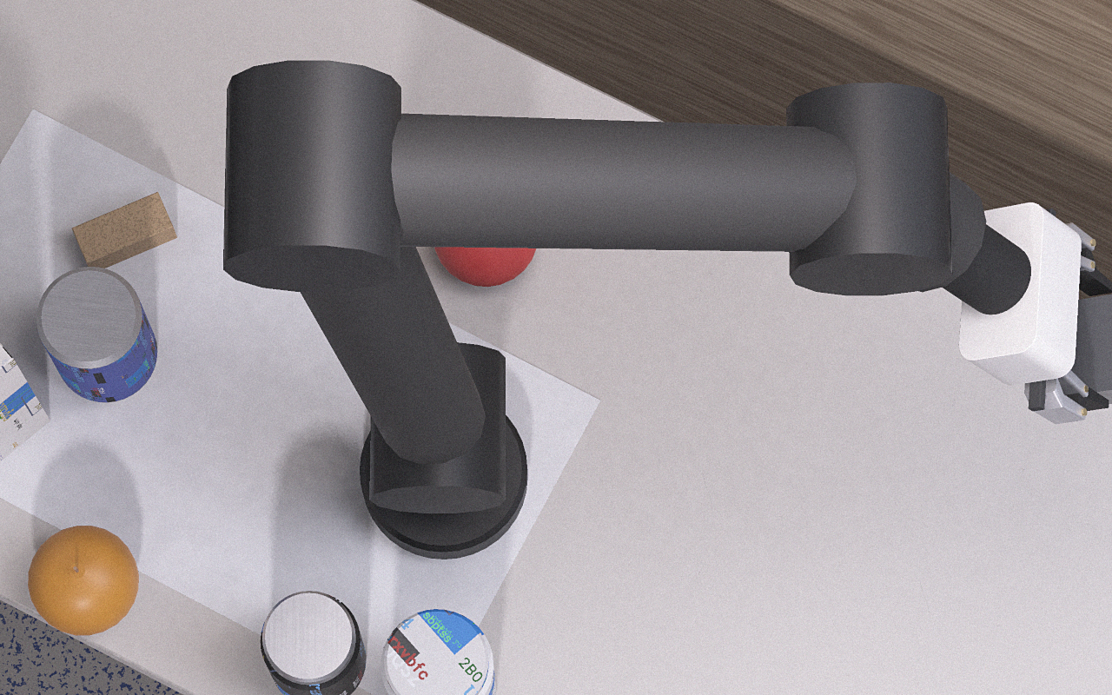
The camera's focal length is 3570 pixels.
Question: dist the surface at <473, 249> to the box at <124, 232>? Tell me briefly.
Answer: Around 0.26 m.

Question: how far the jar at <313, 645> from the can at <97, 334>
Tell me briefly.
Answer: The distance is about 0.27 m.

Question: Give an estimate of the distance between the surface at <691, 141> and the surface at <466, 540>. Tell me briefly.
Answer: About 0.66 m, straight-line.

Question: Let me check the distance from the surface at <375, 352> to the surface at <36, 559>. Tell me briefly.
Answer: Approximately 0.52 m.

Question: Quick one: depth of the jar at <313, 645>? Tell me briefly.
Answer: Close to 2.44 m.

